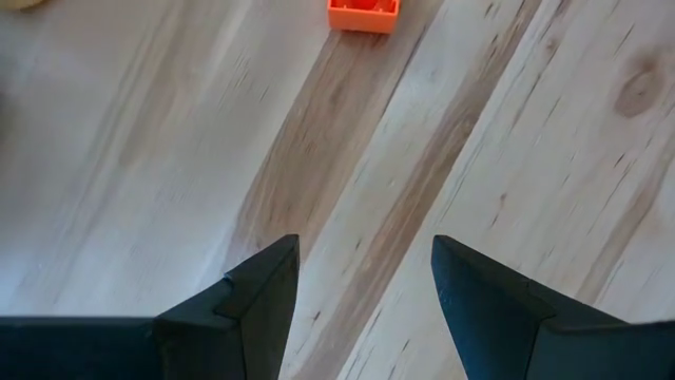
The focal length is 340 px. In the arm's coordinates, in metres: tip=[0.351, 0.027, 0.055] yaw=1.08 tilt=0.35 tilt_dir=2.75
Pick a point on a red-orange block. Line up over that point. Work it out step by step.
Red-orange block: pixel (357, 19)
Spot straight below the gripper: (365, 230)
Error right in the picture: about -0.004 m
Error up in the picture: about 0.101 m
Picture right, in the arm's axes = (cos(yaw), sin(yaw)) = (cos(1.08), sin(1.08)) = (0.471, 0.882)
Picture up, in the arm's axes = (-sin(yaw), cos(yaw)) = (-0.882, 0.471)
Move = error right * picture right + error up * picture up = -0.004 * (0.471, 0.882) + 0.101 * (-0.882, 0.471) = (-0.091, 0.044) m
Goal = tip + move = (0.351, 0.027) + (-0.091, 0.044) = (0.260, 0.071) m
Length of the move = sqrt((-0.091)^2 + 0.044^2) = 0.101 m
Lined up before moving (within 0.02 m)? 0.101 >= 0.02, so no
